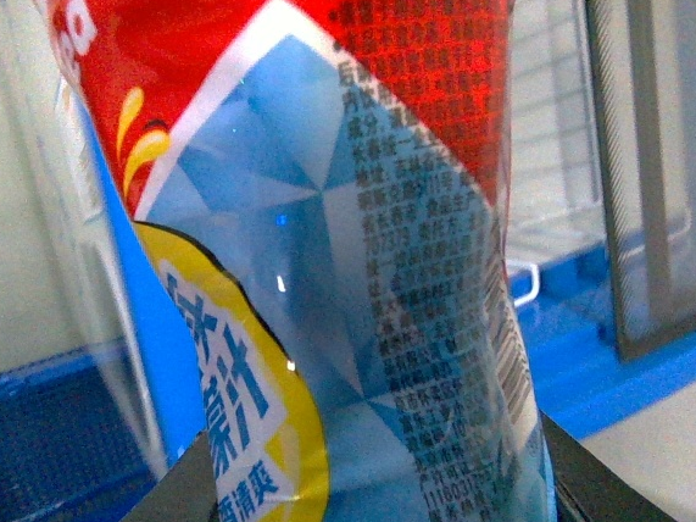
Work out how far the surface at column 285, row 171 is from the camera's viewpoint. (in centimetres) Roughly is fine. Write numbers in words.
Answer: six centimetres
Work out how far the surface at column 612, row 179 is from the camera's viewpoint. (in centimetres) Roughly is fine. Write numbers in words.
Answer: twenty-seven centimetres
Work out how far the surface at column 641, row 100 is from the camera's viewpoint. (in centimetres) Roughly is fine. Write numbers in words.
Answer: twenty-eight centimetres
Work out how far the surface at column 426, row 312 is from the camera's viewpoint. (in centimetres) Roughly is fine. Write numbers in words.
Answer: six centimetres
